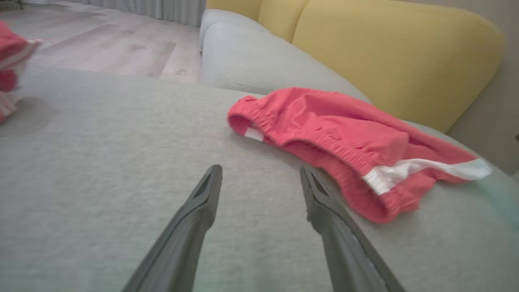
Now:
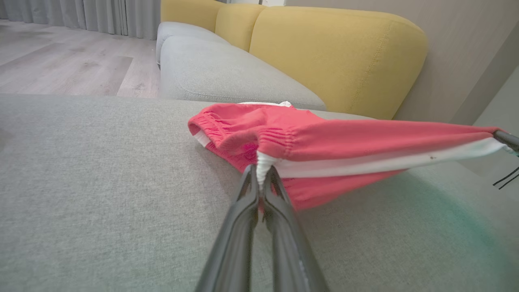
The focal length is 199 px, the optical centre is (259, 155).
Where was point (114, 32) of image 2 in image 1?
[161, 17]
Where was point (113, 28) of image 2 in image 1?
[161, 13]
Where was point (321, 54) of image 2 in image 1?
[375, 50]
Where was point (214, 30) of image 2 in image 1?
[257, 19]
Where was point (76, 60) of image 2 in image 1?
[125, 42]
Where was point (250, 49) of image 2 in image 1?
[293, 40]
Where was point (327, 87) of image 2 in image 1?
[376, 87]
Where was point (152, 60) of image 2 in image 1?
[195, 47]
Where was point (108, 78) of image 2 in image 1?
[152, 61]
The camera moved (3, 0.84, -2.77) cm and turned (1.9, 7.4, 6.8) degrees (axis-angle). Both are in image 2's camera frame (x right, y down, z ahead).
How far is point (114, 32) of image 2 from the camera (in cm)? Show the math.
In image 1: (161, 17)
Lens distortion: too large to triangulate
Depth by eye ≈ 269.9 cm
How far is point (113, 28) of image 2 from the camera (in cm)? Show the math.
In image 1: (161, 13)
Lens distortion: too large to triangulate
Depth by eye ≈ 266.7 cm
